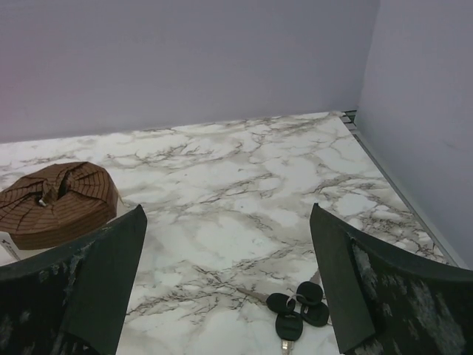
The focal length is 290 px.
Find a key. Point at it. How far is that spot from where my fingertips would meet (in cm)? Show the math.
Where the fingertips would meet: pixel (226, 217), depth ≈ 14.9 cm
Key: pixel (290, 325), depth ≈ 28.4 cm
Forward = object depth - fingertip depth = 28.4 - 14.9 = 13.5 cm
Right of the fingertips ≈ 5.7 cm
Down from the fingertips ≈ 12.4 cm
Straight-line distance = √(forward² + right² + down²) = √(13.5² + 5.7² + 12.4²) = 19.2 cm
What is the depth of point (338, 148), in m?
0.516
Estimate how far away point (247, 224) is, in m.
0.392
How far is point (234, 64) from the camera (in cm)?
54.4
